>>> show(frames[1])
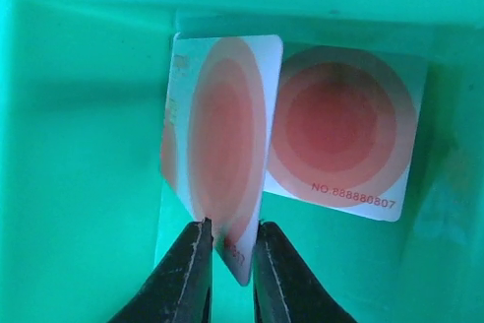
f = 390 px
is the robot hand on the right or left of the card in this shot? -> Left
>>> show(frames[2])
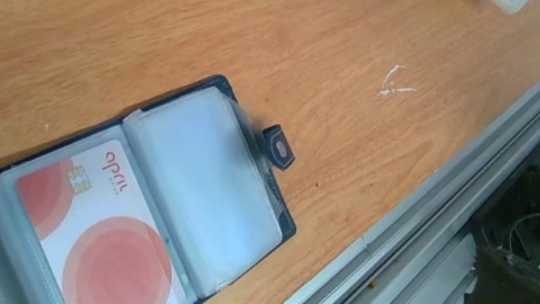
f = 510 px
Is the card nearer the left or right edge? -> Left
